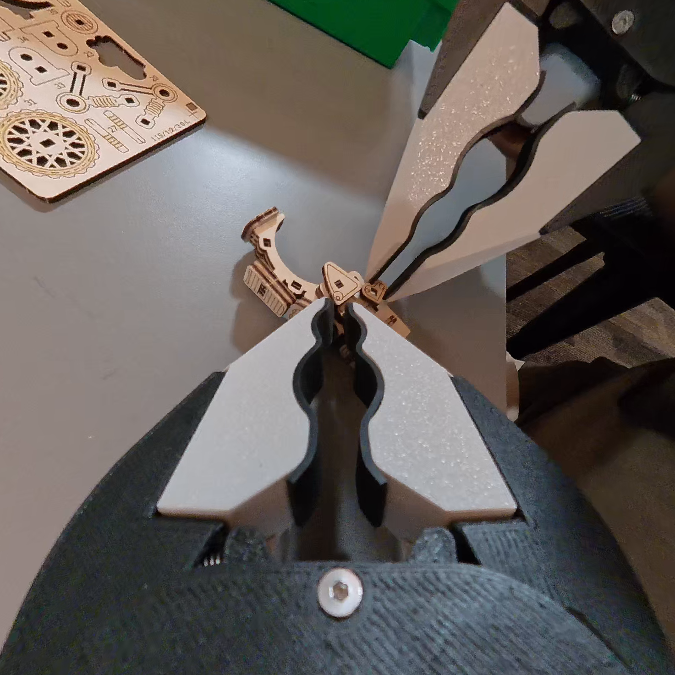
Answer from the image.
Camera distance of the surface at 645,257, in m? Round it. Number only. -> 0.27
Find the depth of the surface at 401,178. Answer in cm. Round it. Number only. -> 14
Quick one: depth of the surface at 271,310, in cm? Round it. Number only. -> 17
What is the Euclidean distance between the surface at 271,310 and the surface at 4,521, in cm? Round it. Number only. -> 11
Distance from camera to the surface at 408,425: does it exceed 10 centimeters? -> no
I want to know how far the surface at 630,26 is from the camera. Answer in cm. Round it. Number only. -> 11
